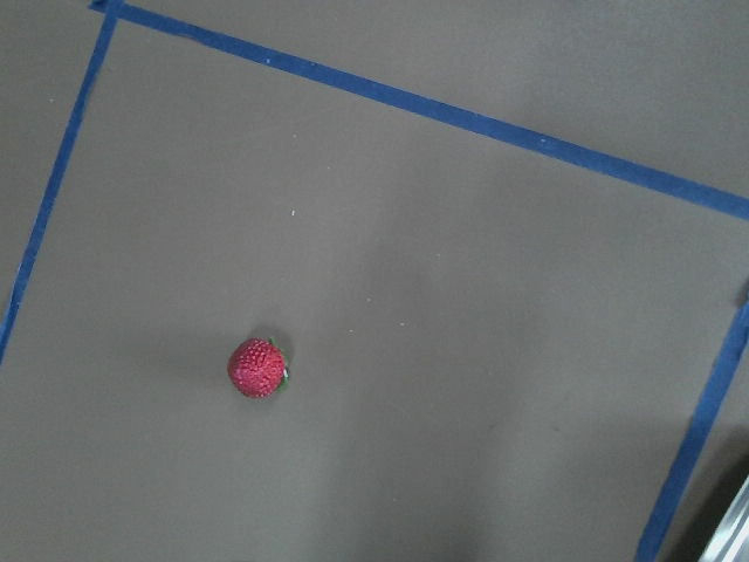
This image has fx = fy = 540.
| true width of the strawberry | 3.0 centimeters |
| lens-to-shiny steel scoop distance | 24.8 centimeters |
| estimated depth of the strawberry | 29.1 centimeters |
